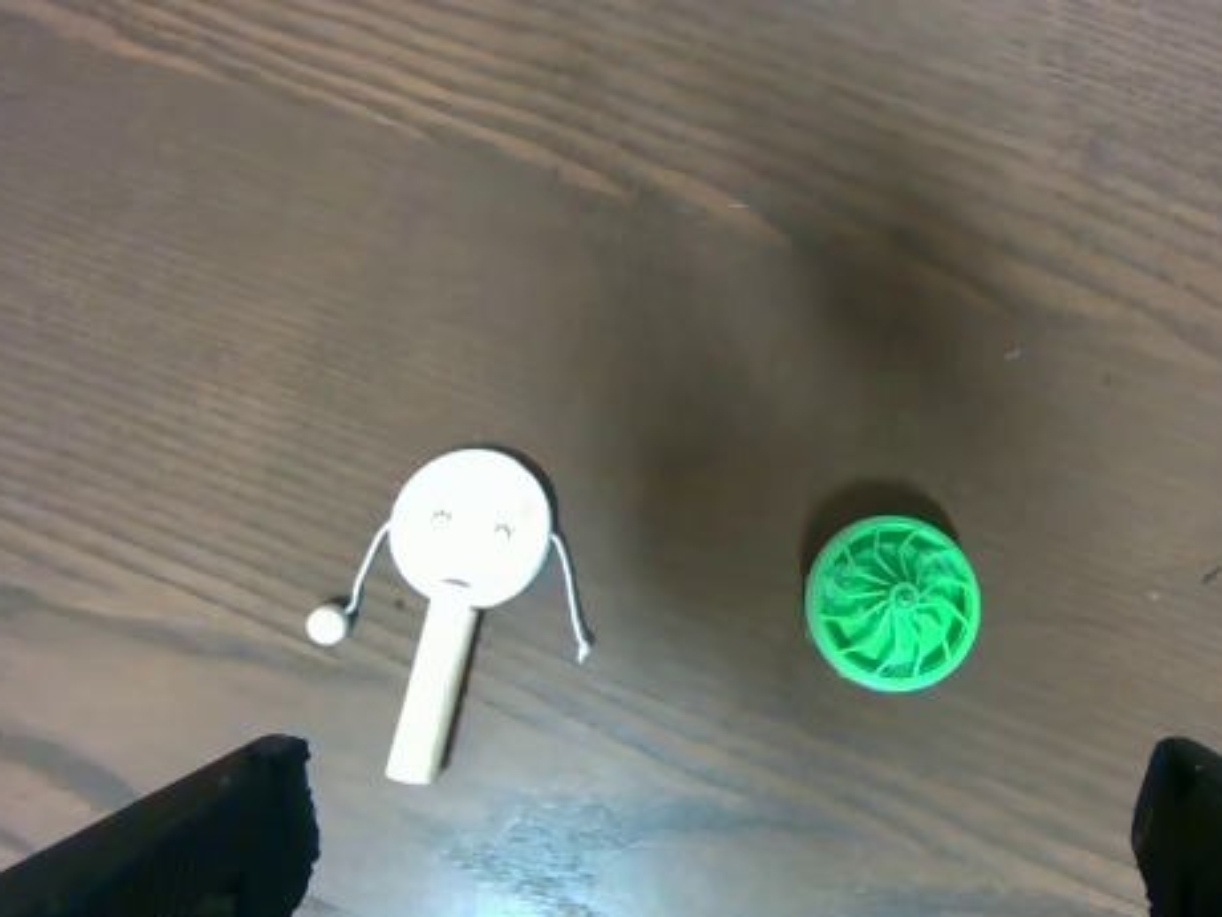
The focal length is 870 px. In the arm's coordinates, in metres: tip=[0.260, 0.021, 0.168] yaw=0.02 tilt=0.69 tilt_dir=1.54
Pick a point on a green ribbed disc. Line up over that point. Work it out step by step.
Green ribbed disc: at (891, 599)
Where the gripper would land: (683, 721)
Error right in the picture ≈ 0.059 m
Error up in the picture ≈ 0.036 m
Picture right, in the arm's axes = (cos(yaw), sin(yaw)) = (cos(0.02), sin(0.02)) = (1.000, 0.020)
Picture up, in the arm's axes = (-sin(yaw), cos(yaw)) = (-0.020, 1.000)
Move = error right · picture right + error up · picture up = 0.059 · (1.000, 0.020) + 0.036 · (-0.020, 1.000) = (0.058, 0.037) m
New position = tip + move = (0.260, 0.021) + (0.058, 0.037) = (0.318, 0.058) m
Distance to move = √(0.058² + 0.037²) = 0.069 m
Already lined up (within 0.02 m)? 0.069 ≥ 0.02, so no
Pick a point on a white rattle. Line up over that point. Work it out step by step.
White rattle: at (466, 575)
Where the gripper would land: (683, 721)
Error right in the picture ≈ -0.069 m
Error up in the picture ≈ 0.043 m
Picture right, in the arm's axes = (cos(yaw), sin(yaw)) = (cos(0.02), sin(0.02)) = (1.000, 0.020)
Picture up, in the arm's axes = (-sin(yaw), cos(yaw)) = (-0.020, 1.000)
Move = error right · picture right + error up · picture up = -0.069 · (1.000, 0.020) + 0.043 · (-0.020, 1.000) = (-0.070, 0.042) m
New position = tip + move = (0.260, 0.021) + (-0.070, 0.042) = (0.190, 0.063) m
Distance to move = √((-0.070)² + 0.042²) = 0.082 m
Already lined up (within 0.02 m)? 0.082 ≥ 0.02, so no
